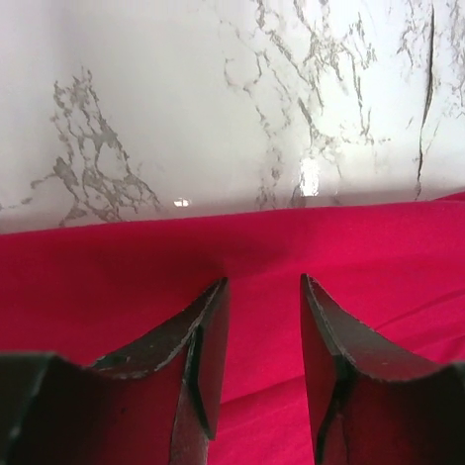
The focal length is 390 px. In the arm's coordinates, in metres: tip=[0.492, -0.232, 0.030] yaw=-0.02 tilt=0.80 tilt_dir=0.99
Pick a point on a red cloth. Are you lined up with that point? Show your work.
Red cloth: at (462, 276)
Spot straight below the gripper: (258, 284)
Offset right in the image ≈ 0.124 m
Offset up in the image ≈ -0.017 m (measured in the arm's xy plane; from this camera angle, the point appears above the landing spot)
Image right, in the arm's axes = (cos(yaw), sin(yaw)) = (cos(-0.02), sin(-0.02)) = (1.000, -0.020)
Image up, in the arm's axes = (-sin(yaw), cos(yaw)) = (0.020, 1.000)
Move = offset right × image right + offset up × image up = 0.124 × (1.000, -0.020) + (-0.017) × (0.020, 1.000) = (0.124, -0.019) m
New position = tip + move = (0.492, -0.232) + (0.124, -0.019) = (0.616, -0.251) m
Distance to move = √(0.124² + (-0.019)²) = 0.125 m
Lined up (within 0.02 m)? 0.125 ≥ 0.02, so no
